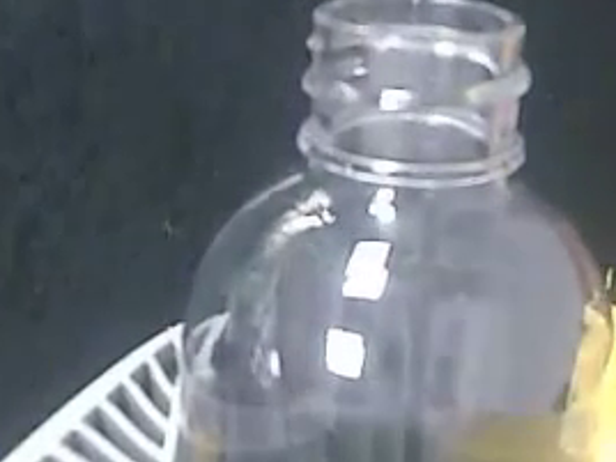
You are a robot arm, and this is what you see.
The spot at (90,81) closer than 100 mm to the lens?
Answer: Nope.
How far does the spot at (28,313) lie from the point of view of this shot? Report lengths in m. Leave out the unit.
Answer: 0.25
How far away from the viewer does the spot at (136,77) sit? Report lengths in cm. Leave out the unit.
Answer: 28
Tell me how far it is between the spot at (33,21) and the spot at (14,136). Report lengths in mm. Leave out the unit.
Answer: 37
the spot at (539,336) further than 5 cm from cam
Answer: Yep.
